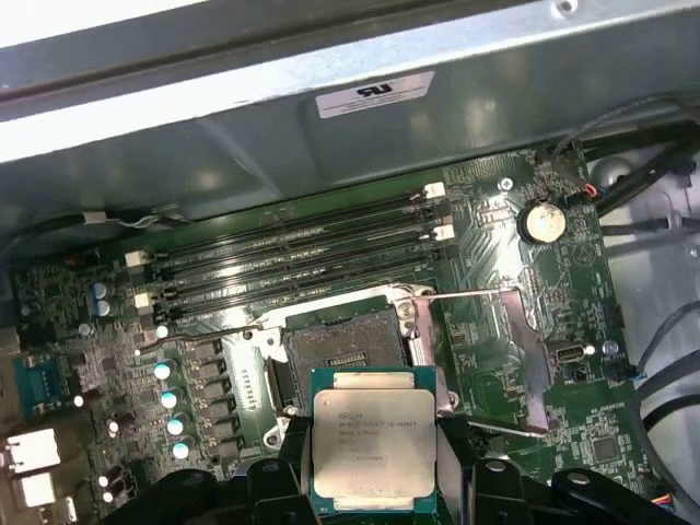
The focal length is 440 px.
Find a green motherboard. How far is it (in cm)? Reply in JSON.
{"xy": [190, 298], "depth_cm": 22.4}
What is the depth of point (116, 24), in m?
0.07
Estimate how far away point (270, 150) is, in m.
0.14
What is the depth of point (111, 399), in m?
0.23
